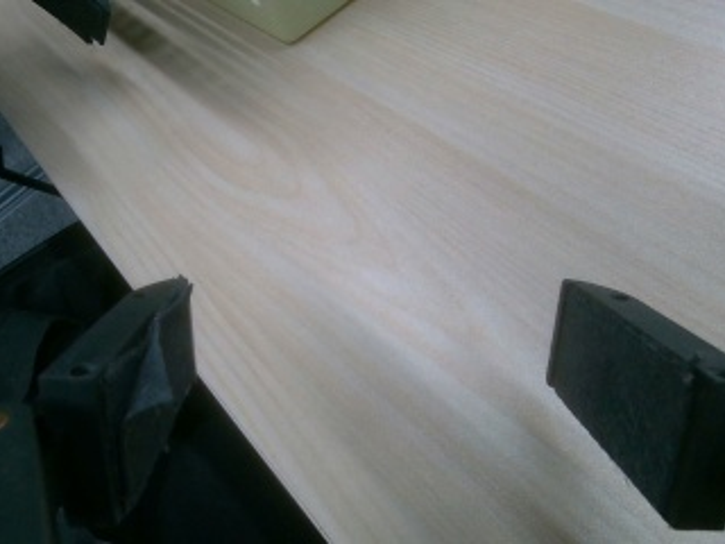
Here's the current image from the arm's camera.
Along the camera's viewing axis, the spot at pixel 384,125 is 0.180 m out.
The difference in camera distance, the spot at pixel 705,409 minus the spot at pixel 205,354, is -0.081 m.
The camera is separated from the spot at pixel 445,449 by 0.124 m.
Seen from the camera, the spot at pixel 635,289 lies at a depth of 0.137 m.
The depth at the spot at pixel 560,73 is 0.178 m.
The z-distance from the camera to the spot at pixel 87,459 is 0.062 m.
